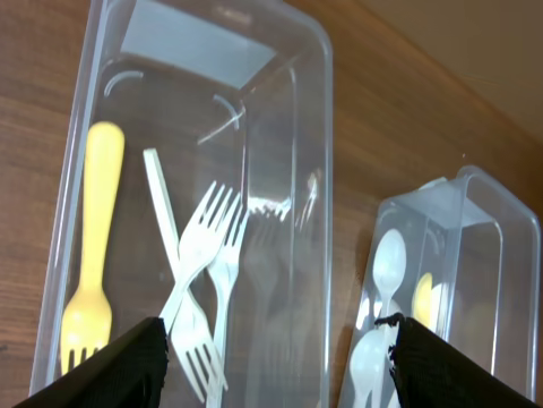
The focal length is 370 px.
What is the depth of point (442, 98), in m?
0.470
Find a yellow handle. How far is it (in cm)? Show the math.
Location: (105, 137)
Opposite edges: (89, 288), (107, 122)
Apparent size = √((107 − 89)² + (288 − 122)²) = 167 px
Actual size ≈ 10.3 cm
Distance = focal length × actual size / apparent size = 370 × 10.3 / 167 = 22.8 cm
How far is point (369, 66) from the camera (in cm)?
39.9
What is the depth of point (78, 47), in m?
0.241
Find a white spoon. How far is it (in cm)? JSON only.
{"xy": [369, 351], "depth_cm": 32.5}
